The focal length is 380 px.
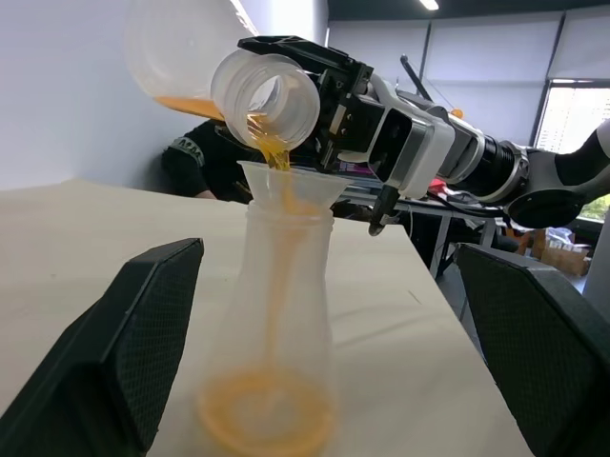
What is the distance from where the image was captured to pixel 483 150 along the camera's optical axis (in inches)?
12.56

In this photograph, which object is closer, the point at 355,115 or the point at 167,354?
the point at 167,354

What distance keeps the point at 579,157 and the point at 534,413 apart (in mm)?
353

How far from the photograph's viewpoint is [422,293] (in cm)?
44.7

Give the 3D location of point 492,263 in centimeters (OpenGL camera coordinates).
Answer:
(4.2, -0.7, -8.3)

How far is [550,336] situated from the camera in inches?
2.58

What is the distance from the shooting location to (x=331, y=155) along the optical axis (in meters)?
0.232

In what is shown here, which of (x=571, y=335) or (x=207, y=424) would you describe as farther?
(x=207, y=424)

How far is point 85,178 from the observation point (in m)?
0.844

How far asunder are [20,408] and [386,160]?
22.0cm

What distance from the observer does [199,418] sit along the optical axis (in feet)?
0.699

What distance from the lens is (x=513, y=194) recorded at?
35.5cm

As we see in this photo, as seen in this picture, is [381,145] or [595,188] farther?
[595,188]

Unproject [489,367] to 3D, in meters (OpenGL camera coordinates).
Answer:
(0.042, -0.031, -0.085)

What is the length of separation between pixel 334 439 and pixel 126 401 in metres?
0.183

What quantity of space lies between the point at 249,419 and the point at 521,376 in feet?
0.589

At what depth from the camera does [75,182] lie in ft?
2.583

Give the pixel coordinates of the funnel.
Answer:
(284, 183)
